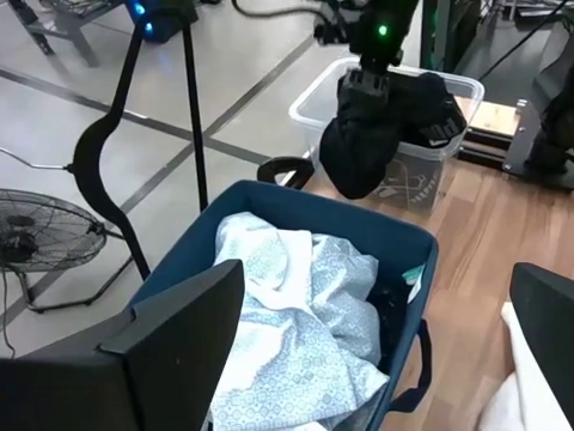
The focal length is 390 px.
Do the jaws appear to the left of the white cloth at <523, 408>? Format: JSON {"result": true}
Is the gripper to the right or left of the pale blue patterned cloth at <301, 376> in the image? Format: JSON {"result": "right"}
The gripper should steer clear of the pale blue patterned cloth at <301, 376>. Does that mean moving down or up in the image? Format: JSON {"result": "up"}
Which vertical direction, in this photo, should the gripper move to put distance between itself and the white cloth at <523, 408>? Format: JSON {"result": "up"}
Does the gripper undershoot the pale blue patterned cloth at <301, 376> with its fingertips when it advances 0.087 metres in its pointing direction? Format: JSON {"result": true}
